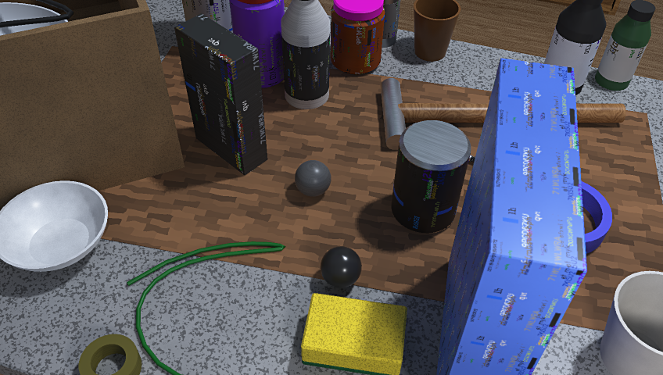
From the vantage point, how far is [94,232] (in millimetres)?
709

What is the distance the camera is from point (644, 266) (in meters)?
0.699

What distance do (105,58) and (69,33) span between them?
44 millimetres

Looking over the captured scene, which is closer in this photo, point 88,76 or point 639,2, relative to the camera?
point 88,76

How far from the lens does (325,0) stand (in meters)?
2.414

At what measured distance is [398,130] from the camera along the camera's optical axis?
0.798 meters

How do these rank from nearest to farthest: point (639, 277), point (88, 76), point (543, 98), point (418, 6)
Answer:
1. point (543, 98)
2. point (639, 277)
3. point (88, 76)
4. point (418, 6)

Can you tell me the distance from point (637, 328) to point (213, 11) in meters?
0.644

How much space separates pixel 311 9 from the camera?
76.7cm

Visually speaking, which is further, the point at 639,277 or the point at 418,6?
the point at 418,6

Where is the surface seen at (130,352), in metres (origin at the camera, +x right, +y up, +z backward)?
(-0.188, -0.154, -0.604)

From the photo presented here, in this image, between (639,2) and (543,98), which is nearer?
(543,98)

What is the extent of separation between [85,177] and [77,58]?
0.530 ft

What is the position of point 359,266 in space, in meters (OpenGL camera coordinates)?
(0.028, -0.080, -0.657)

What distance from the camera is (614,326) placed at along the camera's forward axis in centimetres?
57.5

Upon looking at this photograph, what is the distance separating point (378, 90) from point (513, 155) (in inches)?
18.87

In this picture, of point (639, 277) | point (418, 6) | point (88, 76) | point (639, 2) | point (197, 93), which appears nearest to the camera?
point (639, 277)

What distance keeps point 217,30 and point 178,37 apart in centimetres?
4.6

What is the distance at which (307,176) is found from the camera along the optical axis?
0.730m

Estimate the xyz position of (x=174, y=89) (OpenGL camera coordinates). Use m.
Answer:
(-0.215, 0.134, -0.886)

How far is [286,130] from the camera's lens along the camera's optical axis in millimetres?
835

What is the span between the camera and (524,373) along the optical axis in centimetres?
46.6

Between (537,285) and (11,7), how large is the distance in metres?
0.738
